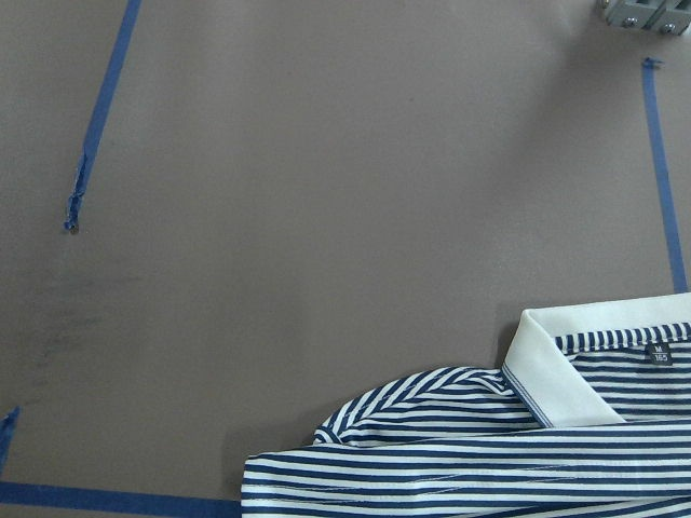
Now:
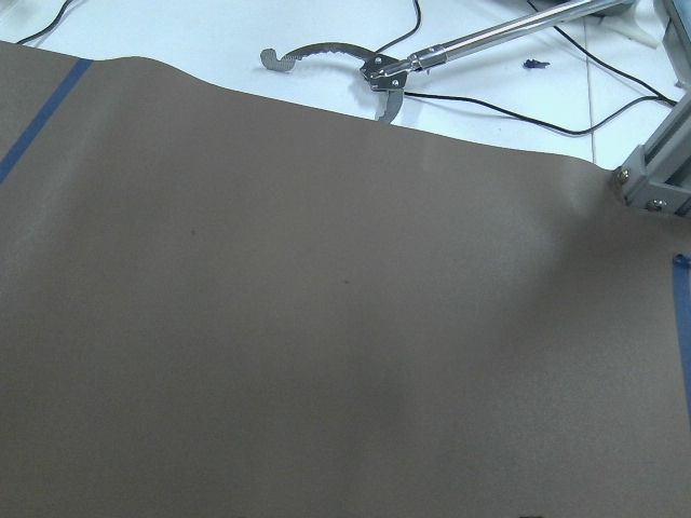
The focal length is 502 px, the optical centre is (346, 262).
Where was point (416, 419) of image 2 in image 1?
[475, 183]
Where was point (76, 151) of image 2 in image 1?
[174, 17]
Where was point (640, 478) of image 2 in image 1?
[625, 205]
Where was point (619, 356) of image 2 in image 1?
[607, 132]
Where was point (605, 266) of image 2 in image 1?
[594, 71]
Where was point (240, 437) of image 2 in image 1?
[361, 206]
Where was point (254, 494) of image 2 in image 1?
[379, 237]
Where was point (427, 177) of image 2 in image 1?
[455, 15]
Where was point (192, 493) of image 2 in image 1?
[339, 241]
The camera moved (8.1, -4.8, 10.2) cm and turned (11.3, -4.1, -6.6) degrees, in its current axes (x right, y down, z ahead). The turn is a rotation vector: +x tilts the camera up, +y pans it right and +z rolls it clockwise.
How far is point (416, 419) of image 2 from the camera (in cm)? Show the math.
Match in image 1: (475, 183)
Lens distortion: small
Without the rotation = (475, 183) rotated by (-11.3, 4.1, 6.6) degrees = (515, 299)
Disparity in y = 299 - 419 = -120 px
Pixels from centre = 299 - 262 = 37 px
Depth = (focal length * move down - pixels from centre * move ahead) / disparity = (502 * (-4.8) - 37 * 10.2) / (-120) = (-2409.6 - 377.4) / (-120) = -2787 / (-120) = 23.2 cm
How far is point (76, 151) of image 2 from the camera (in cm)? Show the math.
Match in image 1: (174, 17)
Lens distortion: small
Without the rotation = (174, 17) rotated by (-11.3, 4.1, 6.6) degrees = (245, 119)
Disparity in x = 245 - 76 = 169 px
Pixels from centre = 245 - 346 = -101 px
Depth = (focal length * move right - pixels from centre * move ahead) / disparity = (502 * 8.1 - (-101) * 10.2) / 169 = (4066.2 - (-1030.2)) / 169 = 5096.4 / 169 = 30.2 cm
